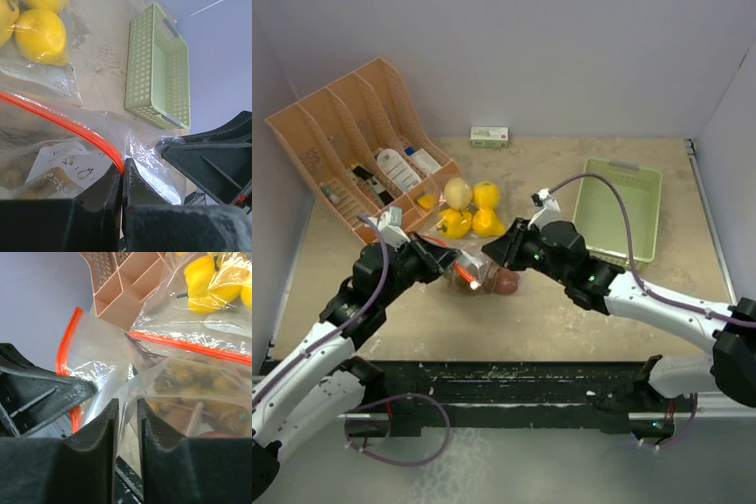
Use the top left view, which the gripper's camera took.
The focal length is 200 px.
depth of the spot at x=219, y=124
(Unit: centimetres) ~75.8 centimetres
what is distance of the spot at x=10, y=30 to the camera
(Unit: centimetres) ~24.4 centimetres
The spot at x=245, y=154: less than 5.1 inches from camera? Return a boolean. False
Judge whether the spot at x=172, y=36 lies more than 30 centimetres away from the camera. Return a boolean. True
